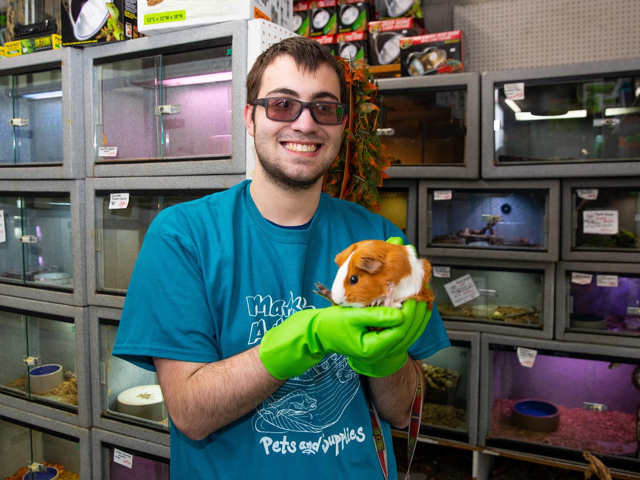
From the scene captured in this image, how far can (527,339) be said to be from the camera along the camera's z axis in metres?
2.52

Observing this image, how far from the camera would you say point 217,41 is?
5.93 ft

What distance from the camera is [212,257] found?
44.7 inches

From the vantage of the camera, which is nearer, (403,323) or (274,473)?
(403,323)

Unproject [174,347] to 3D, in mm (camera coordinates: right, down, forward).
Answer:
(-323, 240, 1060)

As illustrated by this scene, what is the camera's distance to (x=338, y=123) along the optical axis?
121cm

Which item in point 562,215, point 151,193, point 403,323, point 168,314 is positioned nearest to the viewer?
point 403,323

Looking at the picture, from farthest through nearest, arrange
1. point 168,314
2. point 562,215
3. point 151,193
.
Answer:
point 562,215 → point 151,193 → point 168,314

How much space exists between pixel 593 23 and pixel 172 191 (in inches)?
108

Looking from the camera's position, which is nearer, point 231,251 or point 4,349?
point 231,251

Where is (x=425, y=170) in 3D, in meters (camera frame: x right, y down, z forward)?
(0.60, -0.39, 2.66)

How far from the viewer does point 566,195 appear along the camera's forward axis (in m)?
2.46

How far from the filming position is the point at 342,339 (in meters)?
0.93

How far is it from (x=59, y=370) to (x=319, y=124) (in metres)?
2.07

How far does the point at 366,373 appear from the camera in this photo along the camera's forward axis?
41.9 inches

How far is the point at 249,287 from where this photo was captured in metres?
1.15

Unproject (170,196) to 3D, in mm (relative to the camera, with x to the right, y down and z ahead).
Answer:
(-631, -185, 2014)

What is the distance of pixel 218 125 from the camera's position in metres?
1.94

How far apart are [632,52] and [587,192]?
3.62ft

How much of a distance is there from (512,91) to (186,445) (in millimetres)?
2306

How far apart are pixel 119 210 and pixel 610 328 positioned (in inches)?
100

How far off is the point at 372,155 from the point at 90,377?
1.60 m
